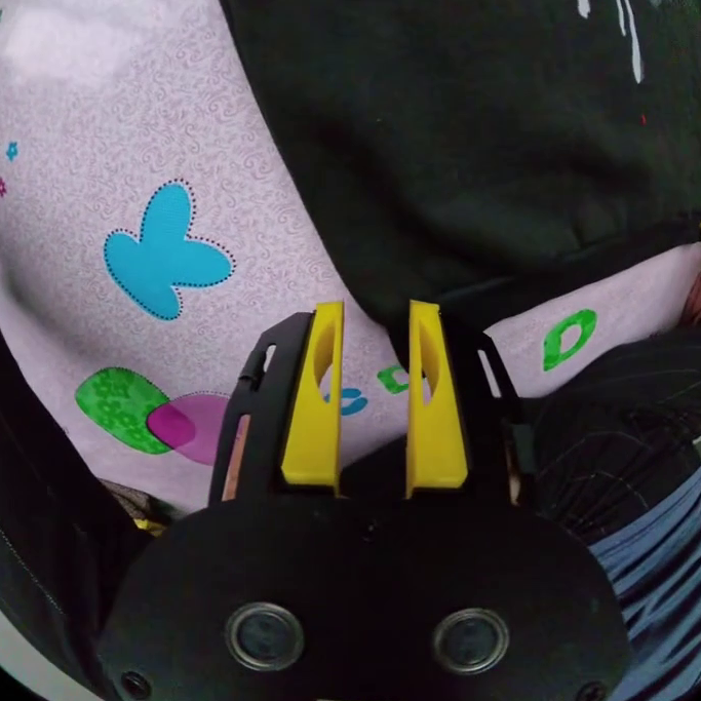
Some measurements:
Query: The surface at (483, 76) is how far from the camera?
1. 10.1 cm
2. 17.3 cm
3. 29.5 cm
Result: 1.
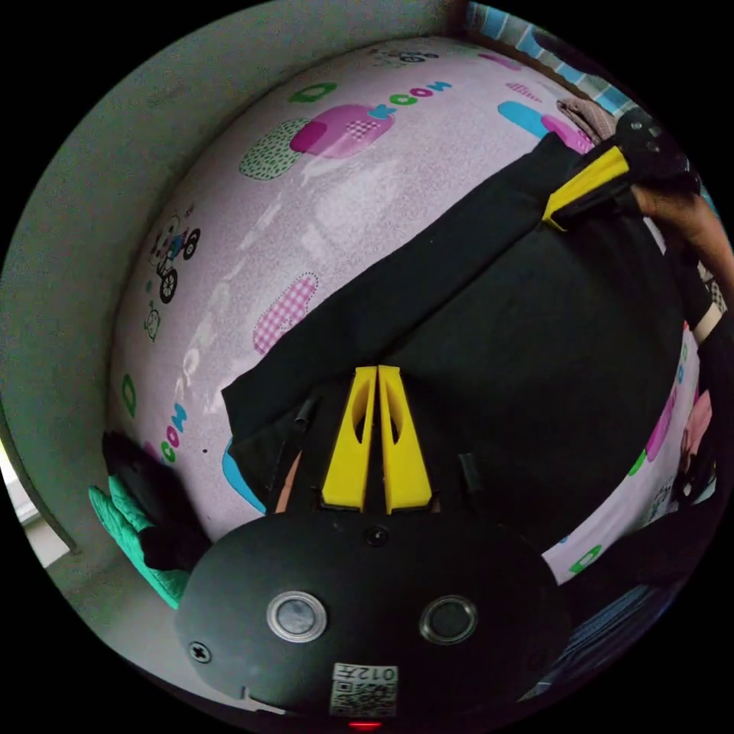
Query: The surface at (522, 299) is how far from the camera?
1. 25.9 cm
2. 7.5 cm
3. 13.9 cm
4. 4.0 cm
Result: 3.
